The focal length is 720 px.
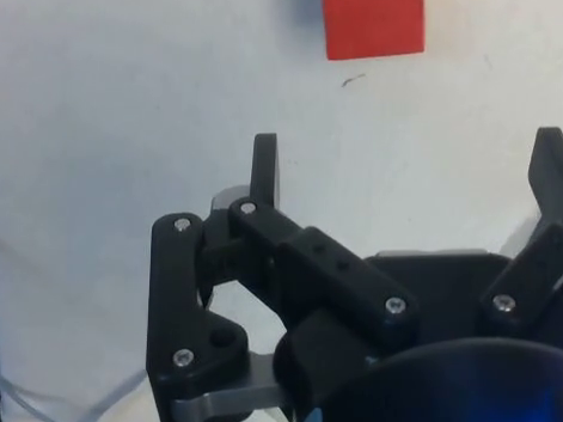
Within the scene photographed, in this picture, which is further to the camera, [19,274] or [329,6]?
[19,274]

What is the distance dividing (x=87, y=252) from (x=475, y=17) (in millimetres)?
311

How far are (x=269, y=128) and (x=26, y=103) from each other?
14.9 cm

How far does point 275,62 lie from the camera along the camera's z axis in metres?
0.431

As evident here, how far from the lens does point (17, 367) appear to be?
620 mm

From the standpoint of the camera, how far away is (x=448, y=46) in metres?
0.415

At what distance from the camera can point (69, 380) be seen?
0.626 metres

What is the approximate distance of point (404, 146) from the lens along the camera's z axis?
0.457m

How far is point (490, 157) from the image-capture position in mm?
457

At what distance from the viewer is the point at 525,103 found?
43.3 cm

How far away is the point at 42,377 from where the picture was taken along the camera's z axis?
0.625 metres

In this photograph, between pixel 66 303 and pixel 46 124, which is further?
pixel 66 303

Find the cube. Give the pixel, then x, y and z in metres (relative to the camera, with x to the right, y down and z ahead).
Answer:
(372, 2), at (0.043, -0.099, 0.351)

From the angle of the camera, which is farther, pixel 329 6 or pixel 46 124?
pixel 46 124

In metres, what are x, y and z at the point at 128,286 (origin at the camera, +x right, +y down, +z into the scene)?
(-0.115, 0.057, 0.551)

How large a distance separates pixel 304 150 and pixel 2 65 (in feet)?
0.609

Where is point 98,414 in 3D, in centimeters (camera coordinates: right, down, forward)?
(-16.2, 18.0, 64.9)
